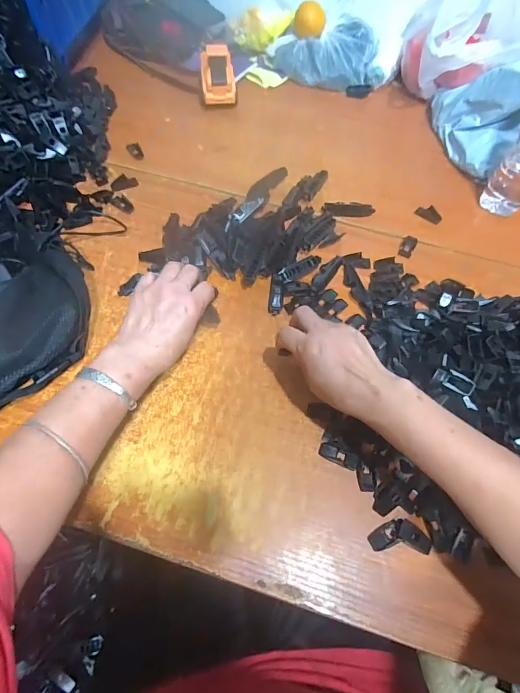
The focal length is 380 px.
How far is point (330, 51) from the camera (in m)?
0.712
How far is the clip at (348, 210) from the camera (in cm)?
58.4
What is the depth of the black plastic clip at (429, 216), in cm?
59.1
